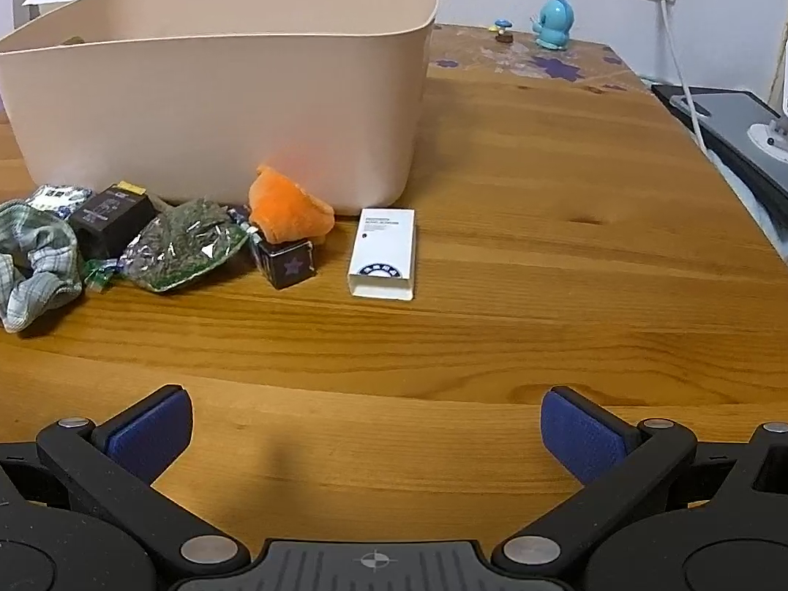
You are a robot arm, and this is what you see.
(1) To centre the green checked cloth at (21, 270) by trimming the frame, which side should I trim, left or right?
Solution: right
(2) If a gripper can open just wide enough to grasp the orange plush at (286, 211), can it open wide enough to grasp the green checked cloth at (21, 270)?
Solution: no
(3) Which would more easily pass through a narrow gap, the small dark box at (115, 214) or the green checked cloth at (21, 270)?
Solution: the small dark box
(4) With columns numbered from the right edge, is the column shift that would bring the green checked cloth at (21, 270) to the centre positive or negative?
Solution: negative
(5) Which side edge of the image, right or left, would the small dark box at (115, 214) reach first if pushed sideways along the shortest route out?
Solution: left
